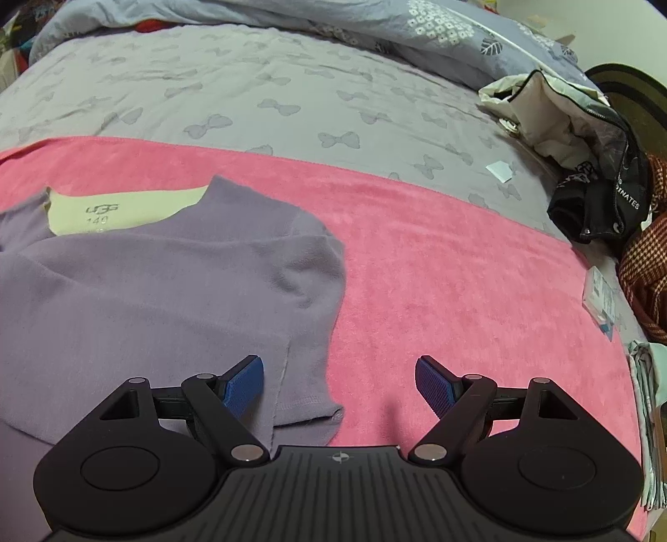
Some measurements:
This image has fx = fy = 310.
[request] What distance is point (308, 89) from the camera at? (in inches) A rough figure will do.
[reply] 16 inches
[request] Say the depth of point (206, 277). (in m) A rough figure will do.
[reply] 0.19 meters
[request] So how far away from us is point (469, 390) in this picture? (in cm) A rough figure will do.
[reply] 9 centimeters
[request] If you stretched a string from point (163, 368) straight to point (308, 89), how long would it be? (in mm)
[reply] 424 millimeters
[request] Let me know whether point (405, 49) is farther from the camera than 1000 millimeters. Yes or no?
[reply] no
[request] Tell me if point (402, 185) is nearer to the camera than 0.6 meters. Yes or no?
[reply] yes
